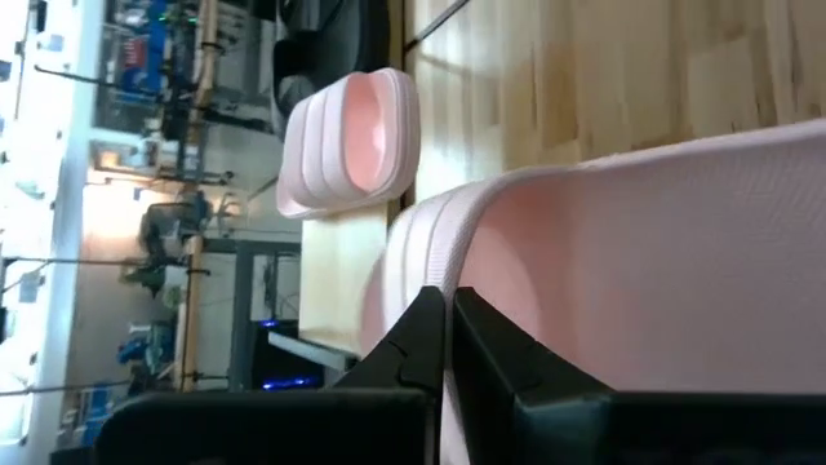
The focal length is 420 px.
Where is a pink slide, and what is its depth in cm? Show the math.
Location: (351, 141)
Edges: (337, 82), (355, 207)
Size in the image = √((355 - 337)² + (207 - 82)²) = 126 px
True size ≈ 9.3 cm
Distance from the camera = focal length × true size / size in the image = 420 × 9.3 / 126 = 31.0 cm
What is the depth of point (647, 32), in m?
0.314
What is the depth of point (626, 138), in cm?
32.1
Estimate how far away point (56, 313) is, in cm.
315.3
